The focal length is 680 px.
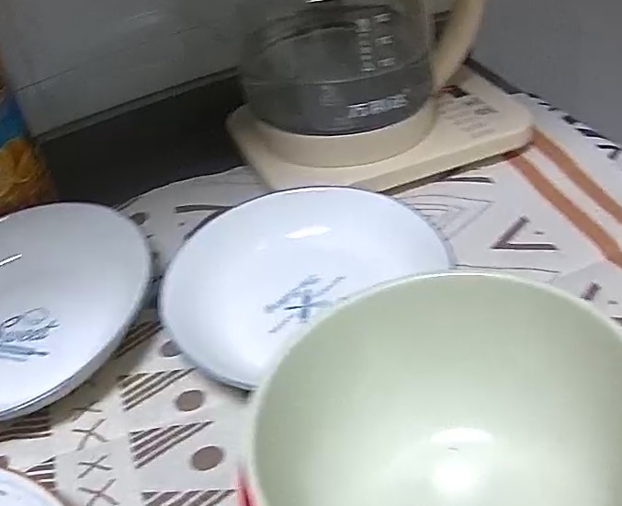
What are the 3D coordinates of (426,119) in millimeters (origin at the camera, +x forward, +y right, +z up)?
(491, 86, 98)

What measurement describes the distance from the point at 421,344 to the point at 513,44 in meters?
0.523

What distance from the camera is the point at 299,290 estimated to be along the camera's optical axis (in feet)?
1.373

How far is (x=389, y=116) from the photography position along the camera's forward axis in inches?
18.20

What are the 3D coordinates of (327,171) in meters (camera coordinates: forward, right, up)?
(0.480, 0.012, 0.057)

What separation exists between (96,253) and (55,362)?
8.5cm

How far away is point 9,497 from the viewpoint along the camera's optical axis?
0.304m

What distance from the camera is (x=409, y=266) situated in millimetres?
416

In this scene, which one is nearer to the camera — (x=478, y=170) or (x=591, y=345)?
(x=591, y=345)

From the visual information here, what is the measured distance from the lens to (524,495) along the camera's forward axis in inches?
10.67

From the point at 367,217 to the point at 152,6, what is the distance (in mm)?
264

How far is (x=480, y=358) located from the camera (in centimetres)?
28.0

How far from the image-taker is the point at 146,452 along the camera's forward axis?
1.123ft

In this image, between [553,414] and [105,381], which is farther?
[105,381]

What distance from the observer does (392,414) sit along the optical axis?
0.285 m

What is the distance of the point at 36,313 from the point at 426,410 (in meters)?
0.280

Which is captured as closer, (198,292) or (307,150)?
(198,292)

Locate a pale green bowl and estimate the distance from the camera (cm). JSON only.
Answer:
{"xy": [455, 423], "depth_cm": 29.0}
